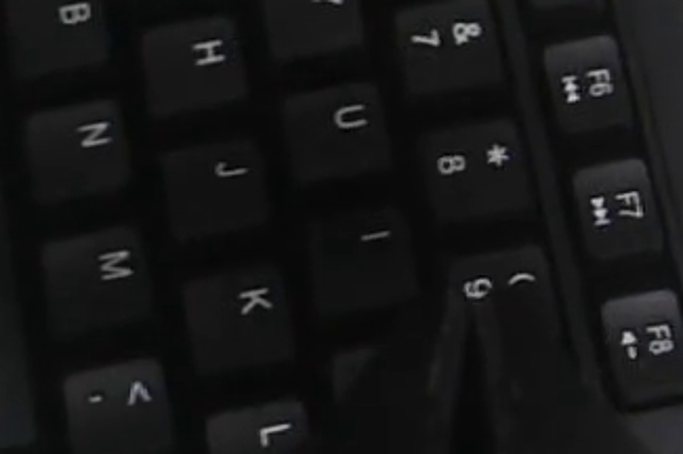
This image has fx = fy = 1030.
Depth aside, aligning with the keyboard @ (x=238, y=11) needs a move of 3.3 centimeters left and 3.6 centimeters up.
